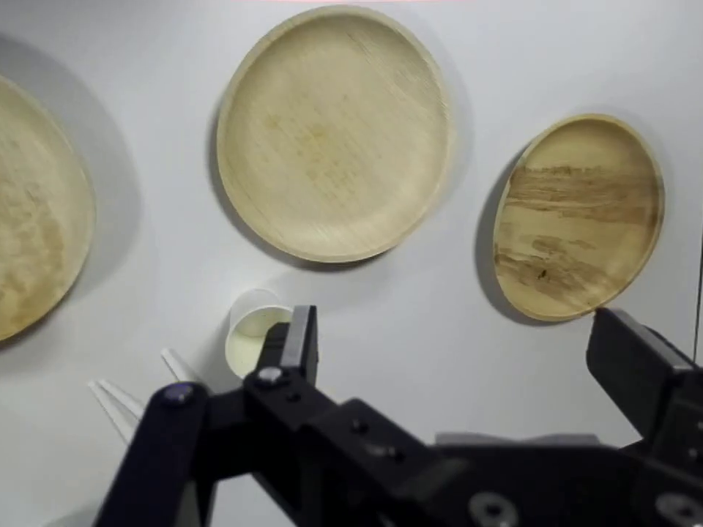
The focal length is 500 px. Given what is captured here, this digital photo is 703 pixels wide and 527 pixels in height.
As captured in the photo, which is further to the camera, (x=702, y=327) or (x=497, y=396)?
(x=702, y=327)

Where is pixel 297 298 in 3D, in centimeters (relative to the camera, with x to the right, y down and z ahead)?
(-5.9, 3.9, 55.1)

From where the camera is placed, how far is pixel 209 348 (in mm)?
534

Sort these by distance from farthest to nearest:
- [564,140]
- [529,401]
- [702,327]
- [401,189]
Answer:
[702,327] > [529,401] > [564,140] > [401,189]

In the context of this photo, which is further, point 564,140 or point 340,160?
point 564,140

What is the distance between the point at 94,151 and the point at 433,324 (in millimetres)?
409

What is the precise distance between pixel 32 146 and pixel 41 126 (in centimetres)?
2.1

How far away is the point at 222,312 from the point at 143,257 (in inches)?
3.78

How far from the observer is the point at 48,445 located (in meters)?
0.507

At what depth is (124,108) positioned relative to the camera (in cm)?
45.1

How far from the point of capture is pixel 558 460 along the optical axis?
86 millimetres

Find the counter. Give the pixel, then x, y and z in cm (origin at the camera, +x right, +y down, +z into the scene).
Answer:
[176,249], at (-17.3, -1.4, 49.7)

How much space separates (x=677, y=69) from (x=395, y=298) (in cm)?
46.0

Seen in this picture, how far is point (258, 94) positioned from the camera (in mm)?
473

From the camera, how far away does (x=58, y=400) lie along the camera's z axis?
19.64 inches

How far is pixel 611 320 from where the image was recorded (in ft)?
0.480

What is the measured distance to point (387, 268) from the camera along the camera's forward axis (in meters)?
0.576

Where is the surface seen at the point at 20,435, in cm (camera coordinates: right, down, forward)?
(-32.7, 17.0, 49.7)
